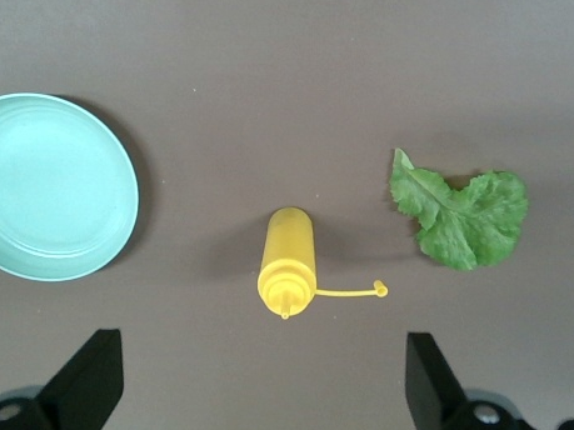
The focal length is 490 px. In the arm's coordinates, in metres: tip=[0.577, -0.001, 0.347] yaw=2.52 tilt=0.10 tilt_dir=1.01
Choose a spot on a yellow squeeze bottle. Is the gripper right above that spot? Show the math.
Yellow squeeze bottle: pixel (288, 276)
Where the gripper would land: (284, 152)
Gap right in the picture ≈ 0.004 m
Gap up in the picture ≈ -0.072 m
Picture right, in the arm's axes = (cos(yaw), sin(yaw)) = (cos(2.52), sin(2.52)) = (-0.813, 0.582)
Picture up, in the arm's axes = (-sin(yaw), cos(yaw)) = (-0.582, -0.813)
Move = gap right × picture right + gap up × picture up = 0.004 × (-0.813, 0.582) + (-0.072) × (-0.582, -0.813) = (0.039, 0.061) m
New position = tip + move = (0.577, -0.001) + (0.039, 0.061) = (0.616, 0.060) m
Distance to move = √(0.039² + 0.061²) = 0.072 m
Lined up (within 0.02 m)? 0.072 ≥ 0.02, so no
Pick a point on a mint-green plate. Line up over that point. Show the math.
Mint-green plate: pixel (40, 193)
Where the gripper would land: (284, 152)
Gap right in the picture ≈ -0.257 m
Gap up in the picture ≈ -0.039 m
Picture right, in the arm's axes = (cos(yaw), sin(yaw)) = (cos(2.52), sin(2.52)) = (-0.813, 0.582)
Picture up, in the arm's axes = (-sin(yaw), cos(yaw)) = (-0.582, -0.813)
Move = gap right × picture right + gap up × picture up = -0.257 × (-0.813, 0.582) + (-0.039) × (-0.582, -0.813) = (0.232, -0.118) m
New position = tip + move = (0.577, -0.001) + (0.232, -0.118) = (0.809, -0.119) m
Distance to move = √(0.232² + (-0.118)²) = 0.260 m
Already lined up (within 0.02 m)? 0.260 ≥ 0.02, so no
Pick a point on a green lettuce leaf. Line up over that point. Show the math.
Green lettuce leaf: pixel (468, 233)
Where the gripper would land: (284, 152)
Gap right in the picture ≈ 0.195 m
Gap up in the picture ≈ -0.090 m
Picture right, in the arm's axes = (cos(yaw), sin(yaw)) = (cos(2.52), sin(2.52)) = (-0.813, 0.582)
Picture up, in the arm's axes = (-sin(yaw), cos(yaw)) = (-0.582, -0.813)
Move = gap right × picture right + gap up × picture up = 0.195 × (-0.813, 0.582) + (-0.090) × (-0.582, -0.813) = (-0.106, 0.187) m
New position = tip + move = (0.577, -0.001) + (-0.106, 0.187) = (0.471, 0.186) m
Distance to move = √((-0.106)² + 0.187²) = 0.215 m
Already lined up (within 0.02 m)? 0.215 ≥ 0.02, so no
